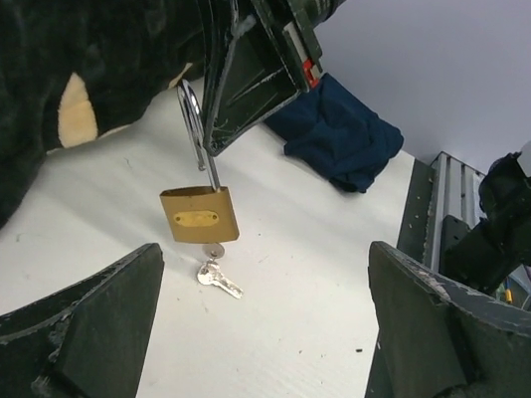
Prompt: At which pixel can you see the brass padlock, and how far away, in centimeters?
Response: [200, 212], 30 cm

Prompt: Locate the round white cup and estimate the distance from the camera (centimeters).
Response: I can't see the round white cup here.

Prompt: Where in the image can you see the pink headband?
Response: I can't find the pink headband in this picture.

